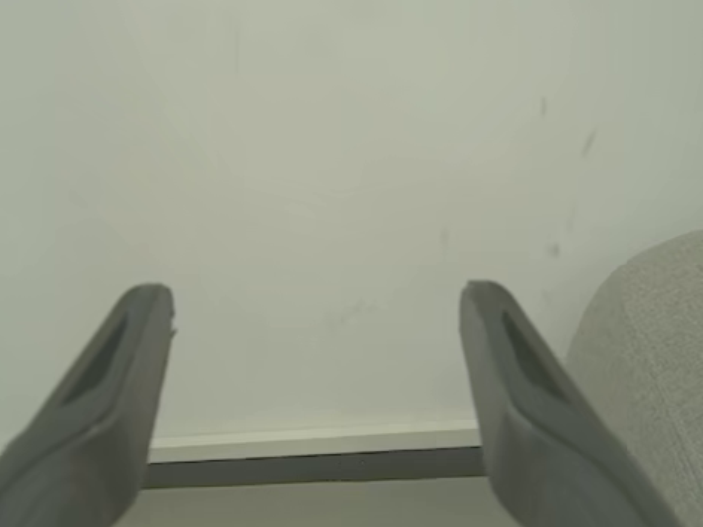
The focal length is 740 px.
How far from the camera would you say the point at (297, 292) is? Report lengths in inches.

Around 27.0 inches.

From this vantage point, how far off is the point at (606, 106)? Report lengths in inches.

Somewhere near 22.4 inches.

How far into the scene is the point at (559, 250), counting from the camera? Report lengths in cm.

Around 62.8 centimeters.

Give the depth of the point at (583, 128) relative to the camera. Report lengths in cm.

Approximately 57.8 centimeters.

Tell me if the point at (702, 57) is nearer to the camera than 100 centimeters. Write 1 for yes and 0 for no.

1

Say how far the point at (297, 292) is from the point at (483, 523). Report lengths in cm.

They're about 29.2 centimeters apart.

